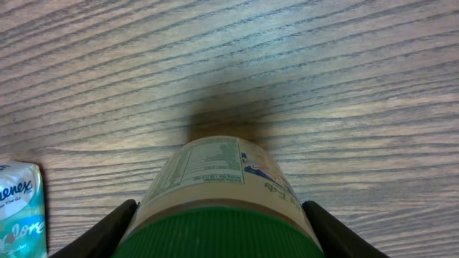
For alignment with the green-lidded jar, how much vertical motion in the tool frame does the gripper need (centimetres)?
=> 2.5 cm up.
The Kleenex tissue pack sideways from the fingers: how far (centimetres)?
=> 13.3 cm left.
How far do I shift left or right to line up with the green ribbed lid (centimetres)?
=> 0.3 cm left.
